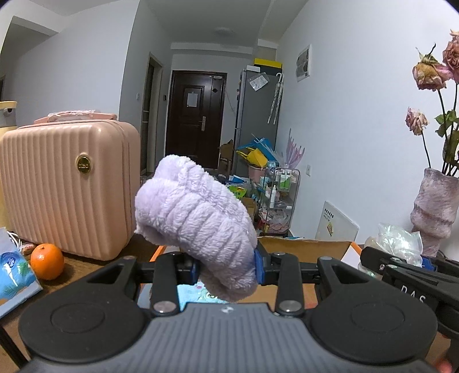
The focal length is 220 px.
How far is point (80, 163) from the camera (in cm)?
25.1
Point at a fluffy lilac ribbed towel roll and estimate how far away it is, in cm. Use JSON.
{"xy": [184, 209], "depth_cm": 10.1}
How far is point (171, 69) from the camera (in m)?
3.940
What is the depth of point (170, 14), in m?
2.355
